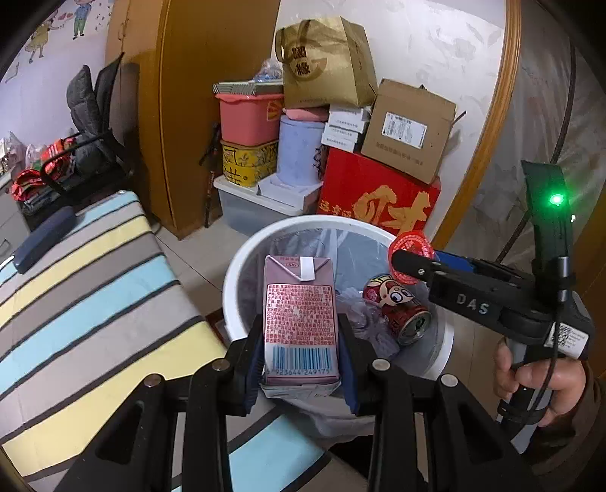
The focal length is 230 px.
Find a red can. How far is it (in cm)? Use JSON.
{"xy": [397, 306], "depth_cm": 23.3}
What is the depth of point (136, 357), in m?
0.147
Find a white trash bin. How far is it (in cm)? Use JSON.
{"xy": [242, 261], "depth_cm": 22.6}
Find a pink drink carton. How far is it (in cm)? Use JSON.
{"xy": [300, 314], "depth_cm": 10.5}
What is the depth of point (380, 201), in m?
0.728
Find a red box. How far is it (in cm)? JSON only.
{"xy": [379, 204], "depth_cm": 73.8}
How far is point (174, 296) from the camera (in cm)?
19.8
